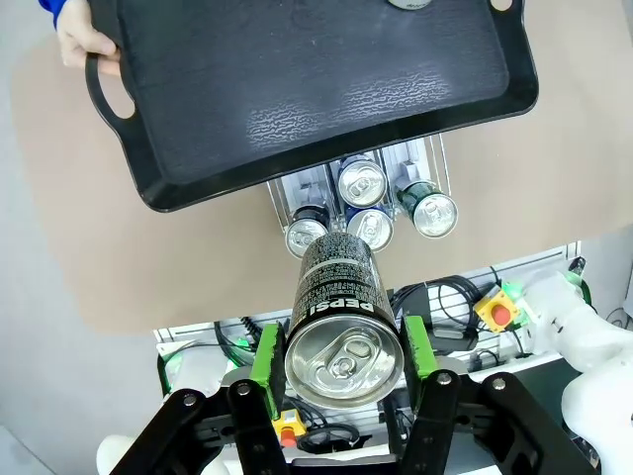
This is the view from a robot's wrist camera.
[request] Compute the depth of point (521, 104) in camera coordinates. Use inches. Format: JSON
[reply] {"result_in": 11.3}
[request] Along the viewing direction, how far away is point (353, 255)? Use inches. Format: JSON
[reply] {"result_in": 7.7}
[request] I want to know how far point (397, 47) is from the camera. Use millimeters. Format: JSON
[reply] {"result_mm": 294}
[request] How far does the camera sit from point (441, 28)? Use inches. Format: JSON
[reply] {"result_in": 11.2}
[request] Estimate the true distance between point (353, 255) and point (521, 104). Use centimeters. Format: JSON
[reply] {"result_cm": 24.2}
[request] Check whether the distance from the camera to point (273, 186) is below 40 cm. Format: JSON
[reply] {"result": false}
